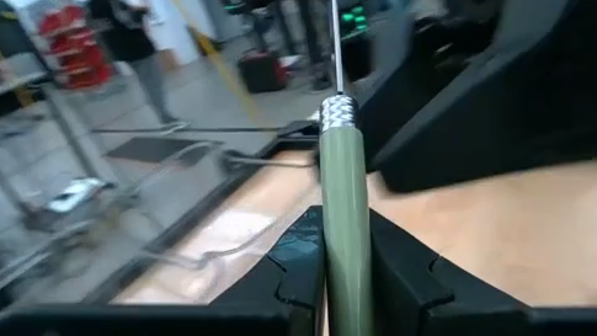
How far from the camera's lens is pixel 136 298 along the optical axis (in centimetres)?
47.1

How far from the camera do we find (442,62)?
0.166 meters

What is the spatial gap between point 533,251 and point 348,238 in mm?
349

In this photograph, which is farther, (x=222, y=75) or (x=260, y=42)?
(x=222, y=75)

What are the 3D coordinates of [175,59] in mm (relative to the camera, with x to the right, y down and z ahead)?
(-1618, -1424, 5195)

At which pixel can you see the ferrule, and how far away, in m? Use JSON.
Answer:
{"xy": [337, 118], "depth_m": 0.095}

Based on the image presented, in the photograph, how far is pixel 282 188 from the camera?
0.599m

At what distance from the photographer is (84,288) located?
1.543 feet

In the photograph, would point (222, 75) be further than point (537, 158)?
Yes

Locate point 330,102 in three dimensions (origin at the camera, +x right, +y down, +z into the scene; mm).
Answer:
(8, -16, 100)

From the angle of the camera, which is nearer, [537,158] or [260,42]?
[537,158]

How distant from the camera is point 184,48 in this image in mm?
5224

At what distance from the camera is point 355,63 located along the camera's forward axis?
213mm

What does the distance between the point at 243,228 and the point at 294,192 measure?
93 millimetres

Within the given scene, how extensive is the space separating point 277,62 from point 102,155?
1.950 meters

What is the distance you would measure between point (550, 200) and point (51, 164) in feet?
11.925

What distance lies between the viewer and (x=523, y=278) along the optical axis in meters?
0.338

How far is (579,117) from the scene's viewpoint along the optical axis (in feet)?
0.385

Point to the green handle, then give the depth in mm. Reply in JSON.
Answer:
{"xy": [344, 198], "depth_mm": 86}
